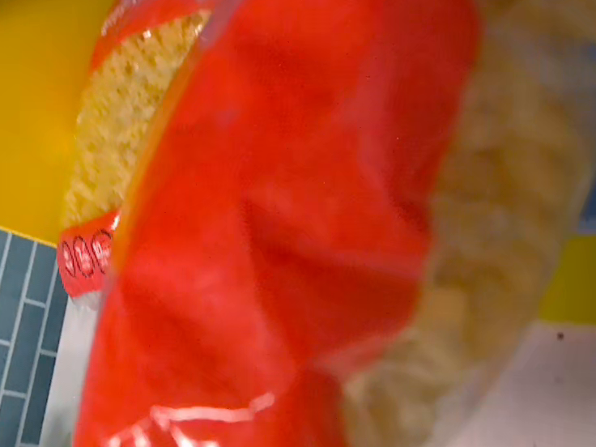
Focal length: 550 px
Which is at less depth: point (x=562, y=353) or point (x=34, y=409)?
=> Point (x=562, y=353).
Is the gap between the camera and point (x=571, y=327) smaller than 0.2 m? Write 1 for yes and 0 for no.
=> 0
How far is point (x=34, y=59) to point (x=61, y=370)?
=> 0.447 m.
